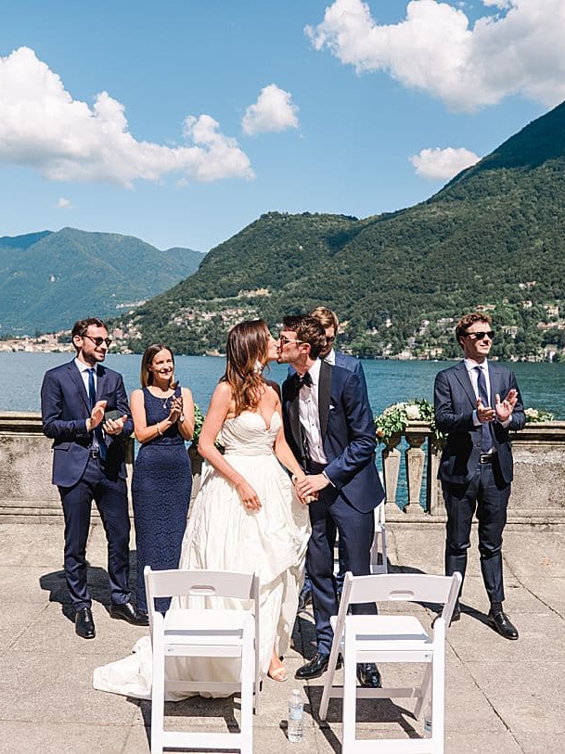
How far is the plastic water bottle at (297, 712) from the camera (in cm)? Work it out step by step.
Endpoints: (297, 689), (293, 743)
Actual size ≈ 26.5 cm
Size in pixels = √((297 - 293)² + (743 - 689)²) = 54 px
Focal length ≈ 810 px
Depth = focal length · actual size / size in pixels = 810 · 26.5 / 54 = 397.5 cm
